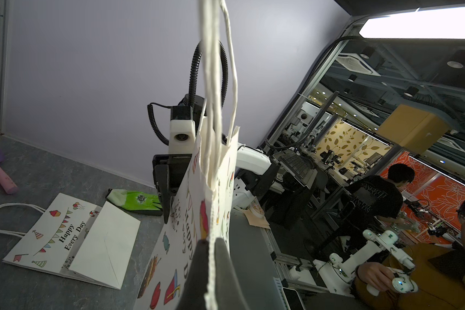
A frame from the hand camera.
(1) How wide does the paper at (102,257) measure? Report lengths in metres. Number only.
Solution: 0.132
